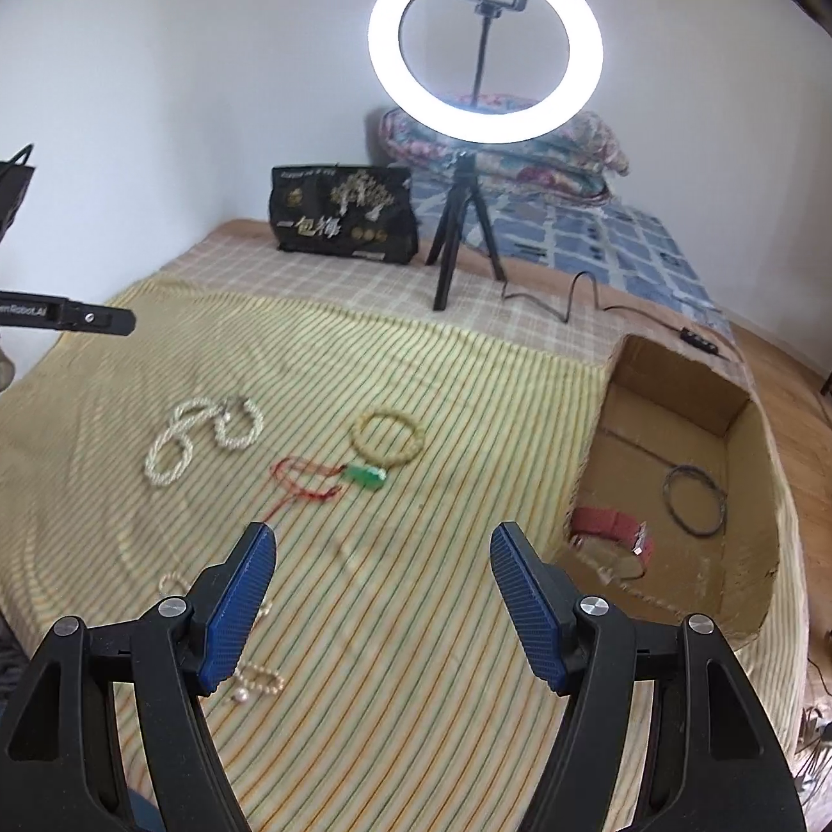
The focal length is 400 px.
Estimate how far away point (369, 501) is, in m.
0.277
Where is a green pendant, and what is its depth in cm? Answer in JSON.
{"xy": [371, 478], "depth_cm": 28.8}
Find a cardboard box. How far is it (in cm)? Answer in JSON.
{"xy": [670, 408], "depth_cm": 32.7}
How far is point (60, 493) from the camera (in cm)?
26.9
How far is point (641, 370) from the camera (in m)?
0.332
